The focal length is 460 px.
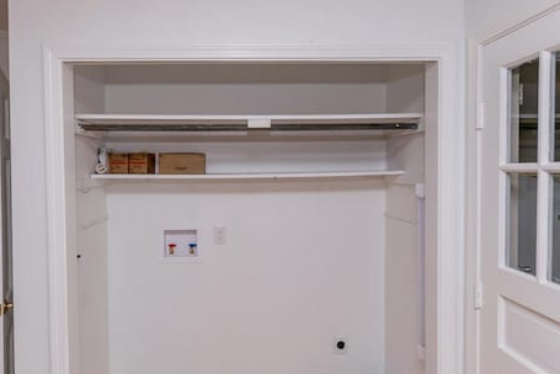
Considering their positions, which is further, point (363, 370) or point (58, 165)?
point (363, 370)

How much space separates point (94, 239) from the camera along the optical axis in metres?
2.61

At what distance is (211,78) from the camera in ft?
9.69

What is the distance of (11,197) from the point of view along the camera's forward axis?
199 centimetres

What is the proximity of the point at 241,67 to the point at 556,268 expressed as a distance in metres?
2.07

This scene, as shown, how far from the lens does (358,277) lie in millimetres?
3116

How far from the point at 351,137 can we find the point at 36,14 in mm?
1925

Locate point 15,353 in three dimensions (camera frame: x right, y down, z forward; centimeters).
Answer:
(-120, 75, 200)

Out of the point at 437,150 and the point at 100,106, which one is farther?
the point at 100,106

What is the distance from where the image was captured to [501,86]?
1.87 m

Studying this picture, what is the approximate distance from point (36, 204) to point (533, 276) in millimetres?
2020

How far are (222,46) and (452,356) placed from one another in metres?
1.76

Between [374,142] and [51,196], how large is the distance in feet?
6.51

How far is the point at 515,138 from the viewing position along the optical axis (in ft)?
6.05

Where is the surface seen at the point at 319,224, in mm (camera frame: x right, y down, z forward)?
(253, 246, 3067)

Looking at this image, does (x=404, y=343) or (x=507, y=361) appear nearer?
(x=507, y=361)

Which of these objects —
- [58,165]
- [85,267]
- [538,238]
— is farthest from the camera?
[85,267]

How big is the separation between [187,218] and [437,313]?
5.19ft

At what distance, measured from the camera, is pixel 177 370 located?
3.01 m

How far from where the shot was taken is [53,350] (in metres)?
2.00

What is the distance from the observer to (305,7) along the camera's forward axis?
6.84 feet

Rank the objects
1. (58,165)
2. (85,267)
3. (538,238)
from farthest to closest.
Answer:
(85,267) → (58,165) → (538,238)

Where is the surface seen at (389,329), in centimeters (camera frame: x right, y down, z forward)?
(70, 92, 307)
